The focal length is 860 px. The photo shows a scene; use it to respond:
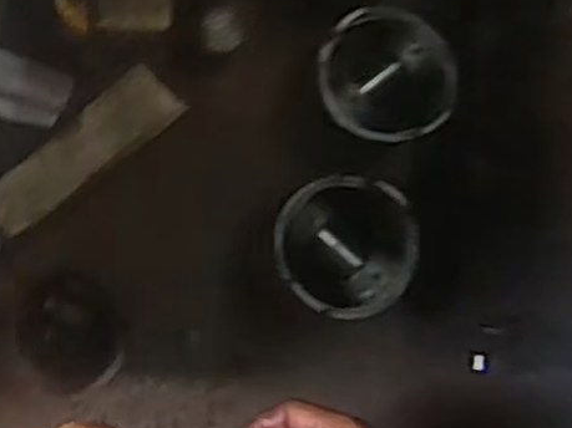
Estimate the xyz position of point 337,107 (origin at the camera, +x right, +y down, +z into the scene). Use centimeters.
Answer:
(3.1, -7.4, 61.3)

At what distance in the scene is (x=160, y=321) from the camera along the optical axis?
2.166 feet

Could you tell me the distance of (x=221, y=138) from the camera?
66.3 centimetres

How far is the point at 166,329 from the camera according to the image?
0.658m

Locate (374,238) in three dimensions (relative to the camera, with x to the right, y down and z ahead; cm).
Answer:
(5.4, 1.5, 61.5)

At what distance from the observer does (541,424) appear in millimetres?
674

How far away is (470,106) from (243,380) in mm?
255

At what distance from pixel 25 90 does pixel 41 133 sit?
3.5cm

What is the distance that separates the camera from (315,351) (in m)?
0.651

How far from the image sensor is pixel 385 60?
65.5 centimetres

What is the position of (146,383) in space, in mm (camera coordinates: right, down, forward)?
(-105, 126, 640)

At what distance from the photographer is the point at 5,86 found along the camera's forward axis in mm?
601

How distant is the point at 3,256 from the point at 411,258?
11.23 inches

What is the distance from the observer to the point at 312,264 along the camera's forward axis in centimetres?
60.2

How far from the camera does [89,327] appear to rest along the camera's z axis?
1.857ft
